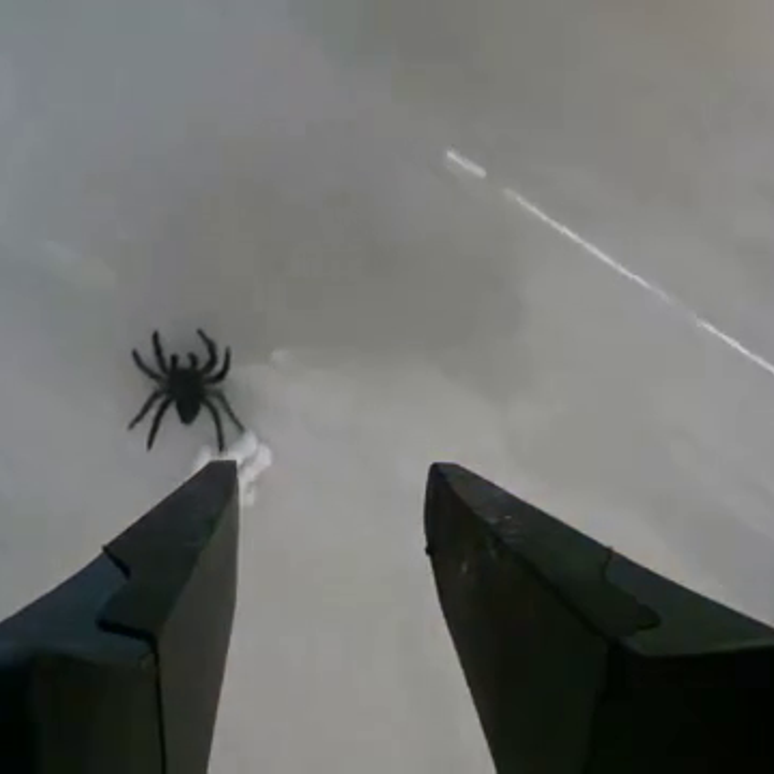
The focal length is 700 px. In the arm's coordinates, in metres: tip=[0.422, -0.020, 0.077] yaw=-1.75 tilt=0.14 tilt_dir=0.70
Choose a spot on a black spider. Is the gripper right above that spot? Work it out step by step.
Black spider: pixel (181, 385)
Spot straight below the gripper: (358, 380)
Offset right in the picture ≈ -0.045 m
Offset up in the picture ≈ -0.002 m
Picture right, in the arm's axes = (cos(yaw), sin(yaw)) = (cos(-1.75), sin(-1.75)) = (-0.178, -0.984)
Picture up, in the arm's axes = (-sin(yaw), cos(yaw)) = (0.984, -0.178)
Move = offset right × picture right + offset up × picture up = -0.045 × (-0.178, -0.984) + (-0.002) × (0.984, -0.178) = (0.006, 0.045) m
Goal = tip + move = (0.422, -0.020) + (0.006, 0.045) = (0.428, 0.025) m
Distance to move = √(0.006² + 0.045²) = 0.045 m
Lined up (within 0.02 m)? 0.045 ≥ 0.02, so no
